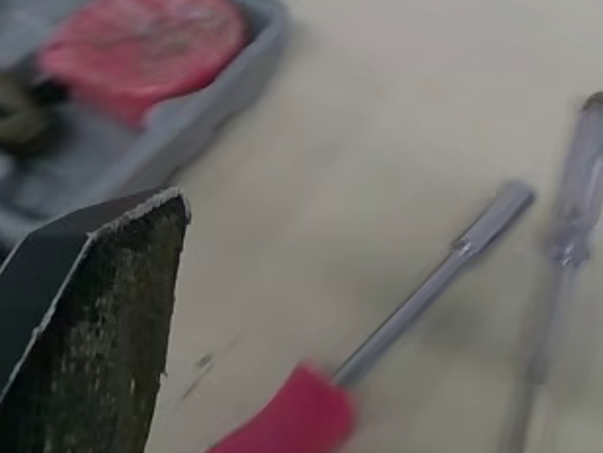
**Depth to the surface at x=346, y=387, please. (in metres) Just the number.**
0.192

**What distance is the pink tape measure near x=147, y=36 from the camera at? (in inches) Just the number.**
9.6

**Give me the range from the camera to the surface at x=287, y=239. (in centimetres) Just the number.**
22.3

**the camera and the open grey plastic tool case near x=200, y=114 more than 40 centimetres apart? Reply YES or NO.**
NO

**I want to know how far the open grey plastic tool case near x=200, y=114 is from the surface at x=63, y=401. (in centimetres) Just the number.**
16.8

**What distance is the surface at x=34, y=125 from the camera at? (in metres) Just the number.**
0.225

